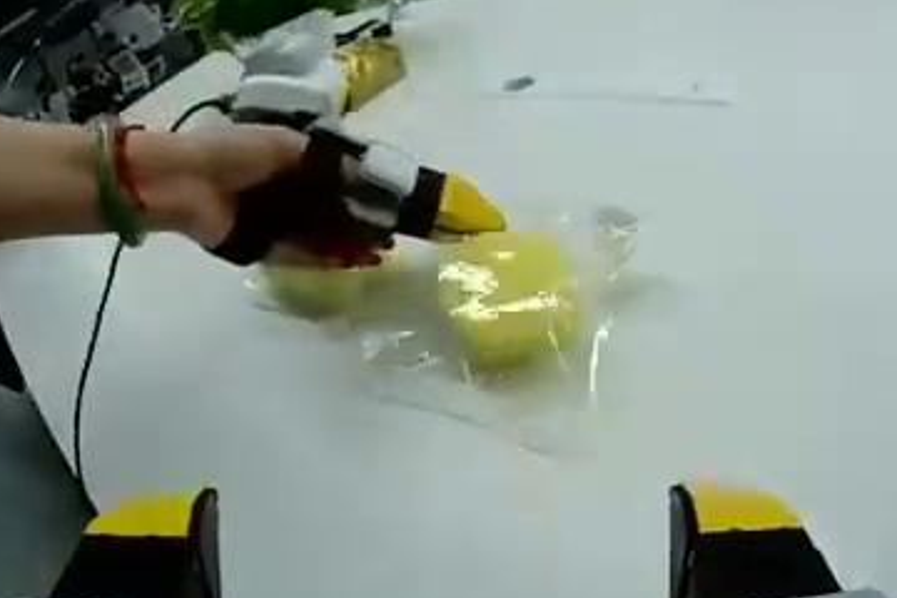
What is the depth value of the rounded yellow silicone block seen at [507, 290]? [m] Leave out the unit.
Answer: 0.283
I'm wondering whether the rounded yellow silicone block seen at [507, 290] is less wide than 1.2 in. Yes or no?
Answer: no
